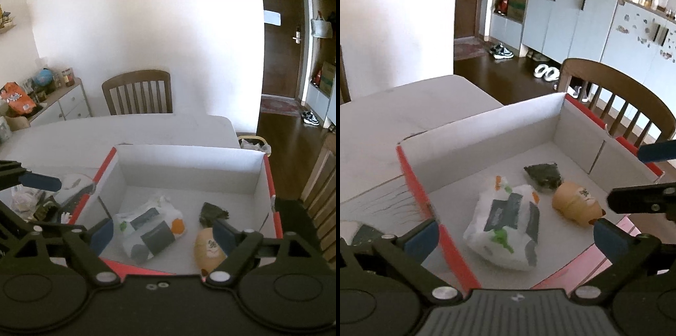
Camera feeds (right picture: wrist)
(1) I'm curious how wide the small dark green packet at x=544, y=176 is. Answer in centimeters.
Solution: 4.6
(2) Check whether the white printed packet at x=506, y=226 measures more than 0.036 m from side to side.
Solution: yes
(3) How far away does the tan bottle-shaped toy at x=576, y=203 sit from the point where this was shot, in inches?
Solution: 12.6
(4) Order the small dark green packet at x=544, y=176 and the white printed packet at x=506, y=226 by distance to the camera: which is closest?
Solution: white printed packet
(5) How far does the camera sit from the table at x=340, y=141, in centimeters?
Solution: 38.7
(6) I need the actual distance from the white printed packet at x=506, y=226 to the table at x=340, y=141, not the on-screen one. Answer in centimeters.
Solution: 37.7
